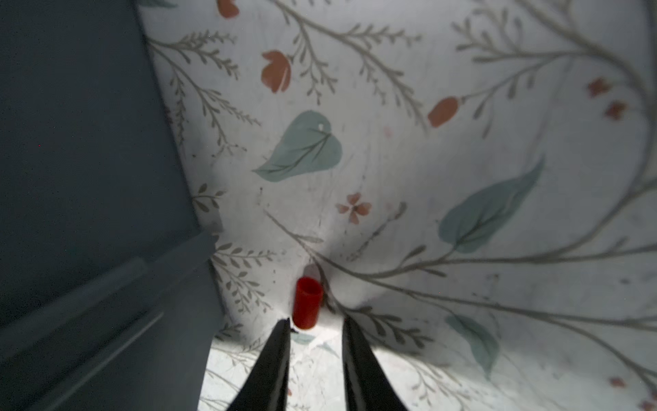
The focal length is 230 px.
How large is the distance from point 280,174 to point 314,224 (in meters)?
0.021

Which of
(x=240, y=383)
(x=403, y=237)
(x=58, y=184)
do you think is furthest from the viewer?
(x=240, y=383)

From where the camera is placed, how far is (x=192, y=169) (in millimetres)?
94

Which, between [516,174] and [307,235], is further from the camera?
[307,235]

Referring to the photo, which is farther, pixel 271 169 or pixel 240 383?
pixel 240 383

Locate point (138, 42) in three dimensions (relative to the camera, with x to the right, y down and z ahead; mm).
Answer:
(-63, -52, 80)

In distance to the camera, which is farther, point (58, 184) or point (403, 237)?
point (403, 237)

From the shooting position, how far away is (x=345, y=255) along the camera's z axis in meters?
0.085

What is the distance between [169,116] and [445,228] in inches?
4.19

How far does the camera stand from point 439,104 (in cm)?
6.3

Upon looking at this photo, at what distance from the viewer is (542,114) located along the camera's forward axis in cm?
5.8

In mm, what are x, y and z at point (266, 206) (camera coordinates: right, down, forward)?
(-20, 1, 89)

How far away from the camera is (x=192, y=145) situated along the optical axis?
0.297 feet

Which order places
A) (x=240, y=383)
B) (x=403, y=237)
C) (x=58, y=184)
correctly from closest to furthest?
(x=58, y=184)
(x=403, y=237)
(x=240, y=383)

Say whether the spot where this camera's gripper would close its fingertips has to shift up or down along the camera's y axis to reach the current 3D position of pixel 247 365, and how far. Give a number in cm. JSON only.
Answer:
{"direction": "down", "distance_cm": 2.8}

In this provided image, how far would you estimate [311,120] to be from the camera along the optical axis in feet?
0.245

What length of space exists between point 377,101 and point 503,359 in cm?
9.1

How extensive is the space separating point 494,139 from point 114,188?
107 millimetres

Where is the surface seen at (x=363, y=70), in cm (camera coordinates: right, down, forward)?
(1.3, -3.5, 6.6)

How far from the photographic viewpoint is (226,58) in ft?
0.252

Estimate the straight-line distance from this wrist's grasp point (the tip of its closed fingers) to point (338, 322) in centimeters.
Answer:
0.9

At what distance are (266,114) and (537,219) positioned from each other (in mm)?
87

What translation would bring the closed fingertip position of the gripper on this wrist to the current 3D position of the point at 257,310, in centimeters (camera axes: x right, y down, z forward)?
(-2.9, -0.4, 1.1)

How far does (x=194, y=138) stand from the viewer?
89 mm

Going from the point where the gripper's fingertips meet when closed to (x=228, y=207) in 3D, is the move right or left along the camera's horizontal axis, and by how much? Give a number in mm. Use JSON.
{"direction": "left", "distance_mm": 37}

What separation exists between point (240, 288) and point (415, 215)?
0.081 meters

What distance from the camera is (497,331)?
77 mm
